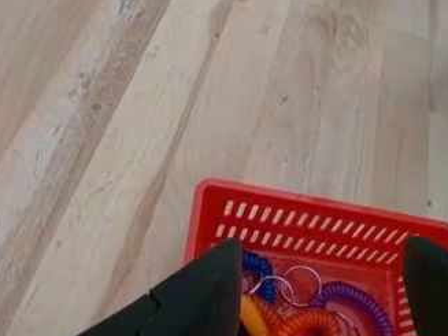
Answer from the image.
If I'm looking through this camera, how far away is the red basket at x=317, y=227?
about 25.2 cm
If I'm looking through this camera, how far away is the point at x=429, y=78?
about 38.7 cm
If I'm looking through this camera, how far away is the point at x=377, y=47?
about 39.4 cm
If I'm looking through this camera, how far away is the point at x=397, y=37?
about 40.6 cm
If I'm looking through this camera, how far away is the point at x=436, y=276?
about 8.2 cm
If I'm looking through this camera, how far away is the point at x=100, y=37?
about 33.9 cm
